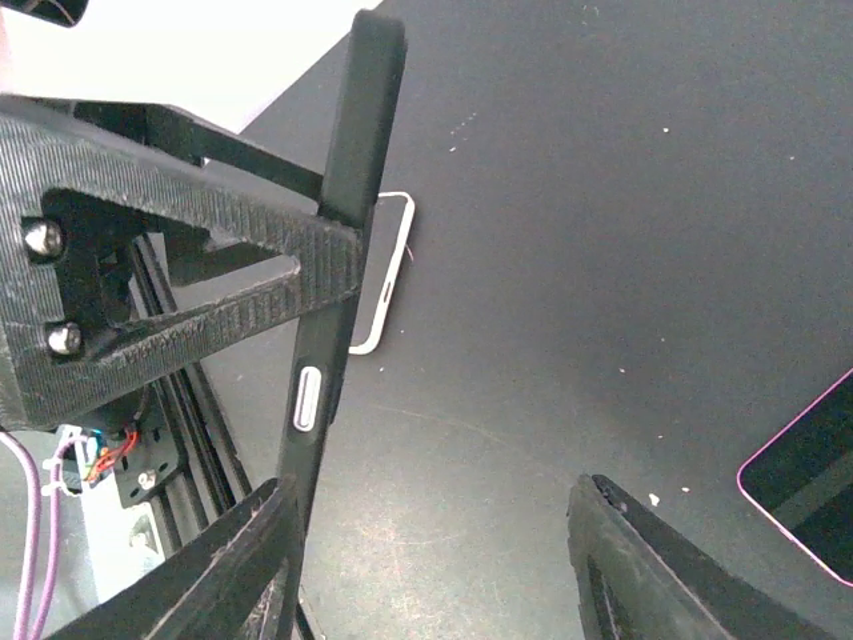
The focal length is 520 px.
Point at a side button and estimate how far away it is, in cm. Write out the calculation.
Location: (307, 398)
Opposite edges: (302, 431), (312, 367)
Span in the image = sqrt((312 - 302)**2 + (431 - 367)**2) = 65 px
True span ~ 1.6 cm
Depth = focal length * true span / span in the image = 520 * 1.6 / 65 = 12.8 cm
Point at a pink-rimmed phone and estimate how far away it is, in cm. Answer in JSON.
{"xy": [807, 467], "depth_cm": 26.9}
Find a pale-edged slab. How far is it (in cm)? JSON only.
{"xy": [380, 280], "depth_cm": 43.6}
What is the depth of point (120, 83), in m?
0.599
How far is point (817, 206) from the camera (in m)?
0.324
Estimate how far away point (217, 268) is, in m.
0.198
